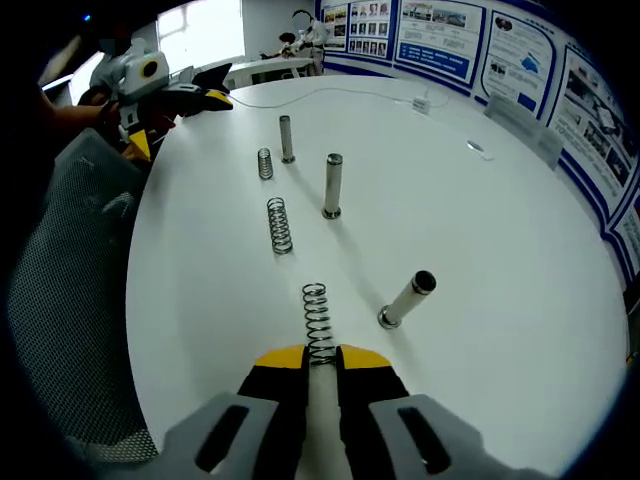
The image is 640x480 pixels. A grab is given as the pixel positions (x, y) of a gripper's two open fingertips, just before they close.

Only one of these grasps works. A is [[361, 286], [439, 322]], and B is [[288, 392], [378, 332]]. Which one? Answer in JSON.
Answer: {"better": "A", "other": "misses"}

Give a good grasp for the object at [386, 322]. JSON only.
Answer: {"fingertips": [[378, 346], [419, 268]]}

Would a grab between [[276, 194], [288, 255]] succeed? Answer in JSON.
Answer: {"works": true}

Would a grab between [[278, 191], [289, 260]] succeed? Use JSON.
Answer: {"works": true}

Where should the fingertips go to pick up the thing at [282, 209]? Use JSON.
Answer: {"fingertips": [[278, 194], [281, 259]]}

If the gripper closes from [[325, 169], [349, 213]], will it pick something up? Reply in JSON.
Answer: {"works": true}

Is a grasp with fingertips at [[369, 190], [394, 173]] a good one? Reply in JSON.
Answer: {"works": false, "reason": "misses"}

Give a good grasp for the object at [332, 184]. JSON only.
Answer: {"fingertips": [[309, 193], [354, 184]]}

